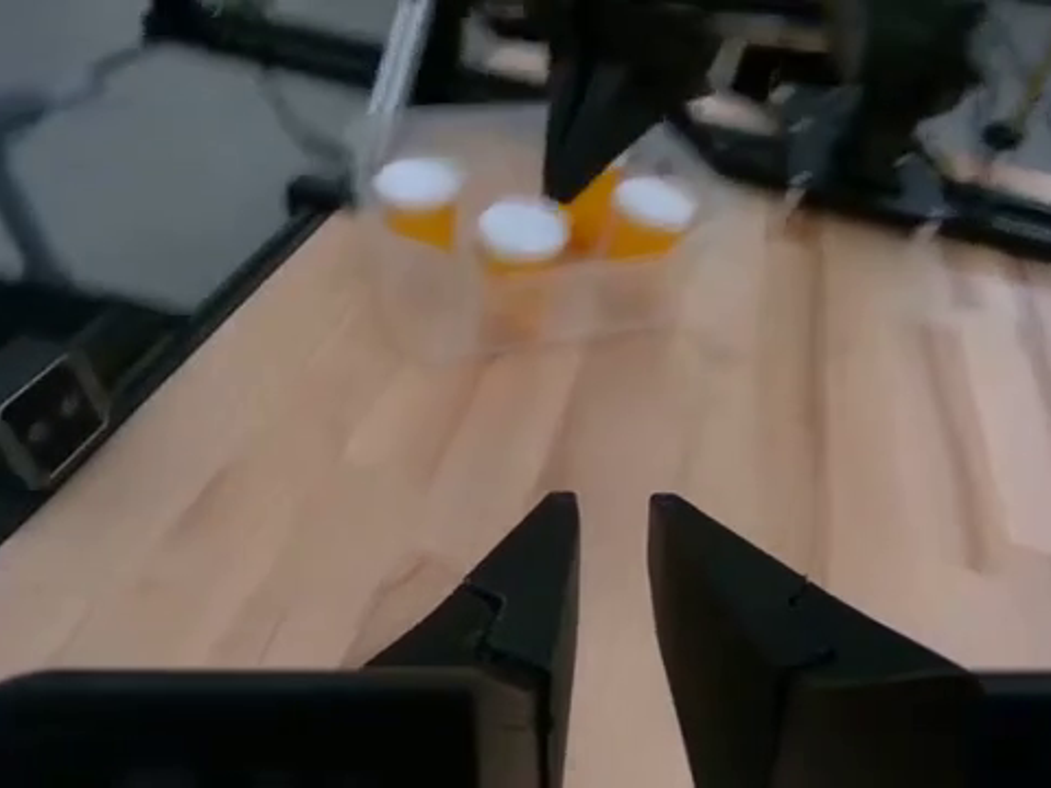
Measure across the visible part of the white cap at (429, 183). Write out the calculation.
Physical size ≈ 4.7 cm
Edges: (373, 183), (460, 183)
Size in the image = 460 - 373 = 87 px
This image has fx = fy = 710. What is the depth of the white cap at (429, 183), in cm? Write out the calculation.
Distance from the camera = focal length * physical size / size in the image = 710 * 4.7 / 87 = 38.4 cm
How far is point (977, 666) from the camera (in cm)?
29.6
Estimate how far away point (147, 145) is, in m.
0.52
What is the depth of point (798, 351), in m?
0.43
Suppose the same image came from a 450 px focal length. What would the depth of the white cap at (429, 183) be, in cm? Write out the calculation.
Distance from the camera = focal length * physical size / size in the image = 450 * 4.7 / 87 = 24.3 cm
